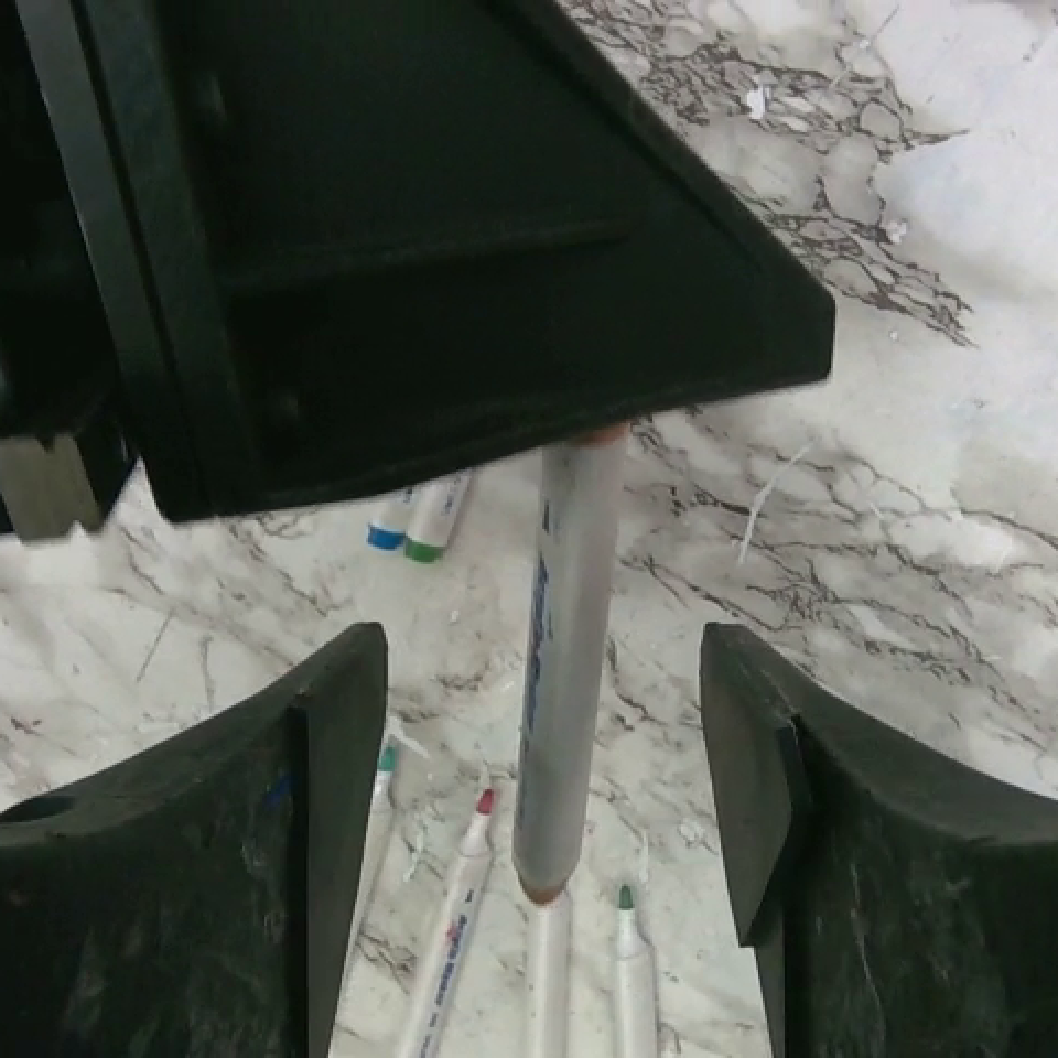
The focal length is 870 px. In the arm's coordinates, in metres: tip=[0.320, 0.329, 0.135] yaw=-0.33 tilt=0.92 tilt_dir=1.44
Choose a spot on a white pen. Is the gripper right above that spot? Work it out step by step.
White pen: pixel (444, 942)
Spot straight below the gripper: (544, 639)
Gap right in the image ~ -0.068 m
Gap up in the image ~ -0.109 m
Image right, in the arm's axes = (cos(yaw), sin(yaw)) = (cos(-0.33), sin(-0.33)) = (0.946, -0.324)
Image up, in the arm's axes = (-sin(yaw), cos(yaw)) = (0.324, 0.946)
Move = gap right * image right + gap up * image up = -0.068 * (0.946, -0.324) + (-0.109) * (0.324, 0.946) = (-0.100, -0.081) m
Target = tip + move = (0.320, 0.329) + (-0.100, -0.081) = (0.220, 0.248) m
Length of the move = sqrt((-0.100)**2 + (-0.081)**2) = 0.129 m
Lined up (within 0.02 m)? 0.129 >= 0.02, so no
